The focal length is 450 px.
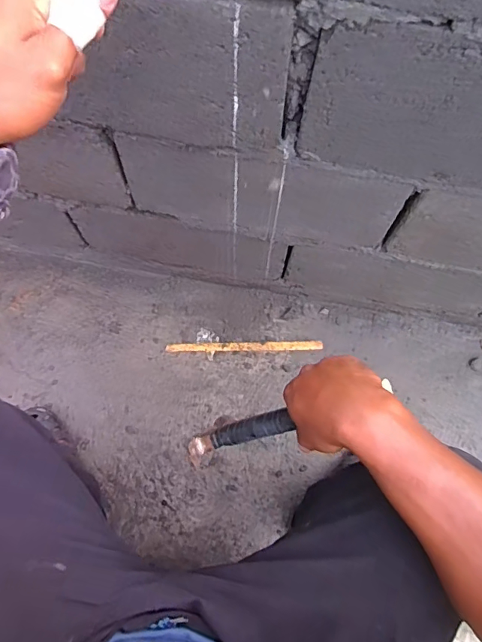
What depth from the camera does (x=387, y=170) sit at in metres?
0.55

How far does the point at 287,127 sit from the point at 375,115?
10.5 centimetres

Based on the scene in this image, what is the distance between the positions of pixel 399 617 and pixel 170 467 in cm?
58.8

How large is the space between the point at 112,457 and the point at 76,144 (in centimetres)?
59.4

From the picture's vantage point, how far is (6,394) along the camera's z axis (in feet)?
3.05

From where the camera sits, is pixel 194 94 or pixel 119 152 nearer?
pixel 194 94

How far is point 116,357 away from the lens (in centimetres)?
96.0

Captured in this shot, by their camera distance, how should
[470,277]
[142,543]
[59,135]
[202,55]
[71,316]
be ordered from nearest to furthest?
[202,55] → [59,135] → [470,277] → [142,543] → [71,316]

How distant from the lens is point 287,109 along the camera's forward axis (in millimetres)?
501

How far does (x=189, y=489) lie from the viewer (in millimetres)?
898

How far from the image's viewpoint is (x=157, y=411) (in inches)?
36.76

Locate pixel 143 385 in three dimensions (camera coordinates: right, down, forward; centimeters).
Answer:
(-20.7, 13.7, 94.6)

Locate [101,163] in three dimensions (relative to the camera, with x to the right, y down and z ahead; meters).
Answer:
(-0.202, -0.228, 0.649)

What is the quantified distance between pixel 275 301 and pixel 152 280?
281 millimetres

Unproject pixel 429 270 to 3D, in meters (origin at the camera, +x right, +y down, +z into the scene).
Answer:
(0.327, -0.088, 0.778)

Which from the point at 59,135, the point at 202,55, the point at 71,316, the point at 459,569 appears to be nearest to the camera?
the point at 459,569

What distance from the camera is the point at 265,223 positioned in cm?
72.0

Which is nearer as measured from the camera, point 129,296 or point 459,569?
point 459,569

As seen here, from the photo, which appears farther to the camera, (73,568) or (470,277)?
(470,277)

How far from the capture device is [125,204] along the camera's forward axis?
74.9 cm

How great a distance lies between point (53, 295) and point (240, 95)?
693 mm

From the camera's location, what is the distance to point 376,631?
0.40 meters

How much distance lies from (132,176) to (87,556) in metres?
0.50
